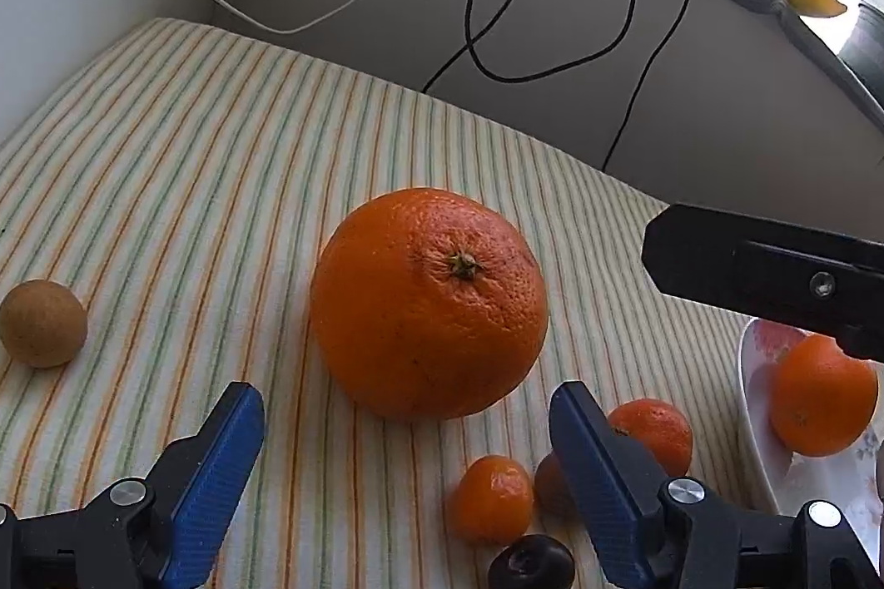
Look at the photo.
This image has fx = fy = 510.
Before the grasp: does the large orange at 428,294 fit within a 20 centimeters grip aperture? (Y/N) Y.
